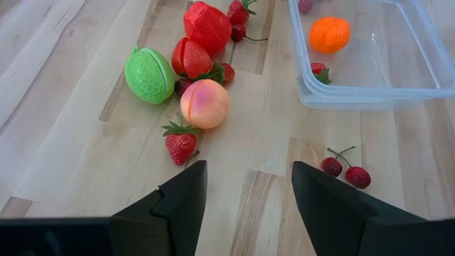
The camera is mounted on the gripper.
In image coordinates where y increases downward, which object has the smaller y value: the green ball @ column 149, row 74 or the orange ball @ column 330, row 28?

The orange ball.

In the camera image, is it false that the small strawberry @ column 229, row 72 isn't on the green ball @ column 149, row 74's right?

Yes.

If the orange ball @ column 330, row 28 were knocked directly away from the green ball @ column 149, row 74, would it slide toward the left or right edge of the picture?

Right.

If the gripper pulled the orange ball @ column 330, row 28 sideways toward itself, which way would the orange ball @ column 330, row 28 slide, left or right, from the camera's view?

Left.

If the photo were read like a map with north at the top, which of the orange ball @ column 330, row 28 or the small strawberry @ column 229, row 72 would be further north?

The orange ball.

